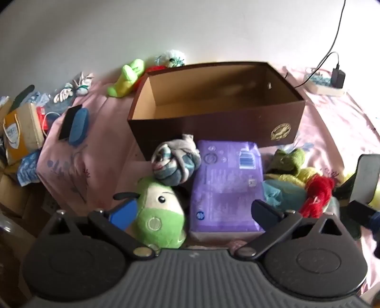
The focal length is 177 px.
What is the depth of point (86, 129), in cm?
46.9
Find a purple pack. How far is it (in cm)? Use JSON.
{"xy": [225, 187], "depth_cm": 23.7}
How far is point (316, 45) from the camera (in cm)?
50.4
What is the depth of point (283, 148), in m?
0.34
